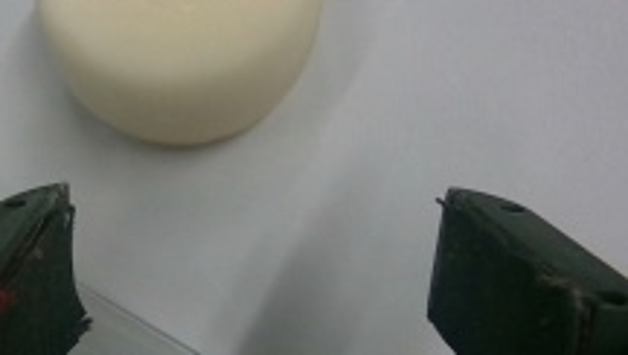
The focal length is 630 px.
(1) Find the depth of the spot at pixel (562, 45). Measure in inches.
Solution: 7.0 in
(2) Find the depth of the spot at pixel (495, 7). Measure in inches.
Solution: 7.1 in
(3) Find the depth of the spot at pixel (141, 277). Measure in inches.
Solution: 5.9 in
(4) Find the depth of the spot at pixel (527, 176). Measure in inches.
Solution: 6.5 in
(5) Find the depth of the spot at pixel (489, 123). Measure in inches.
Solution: 6.6 in
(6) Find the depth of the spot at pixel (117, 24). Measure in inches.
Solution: 5.1 in
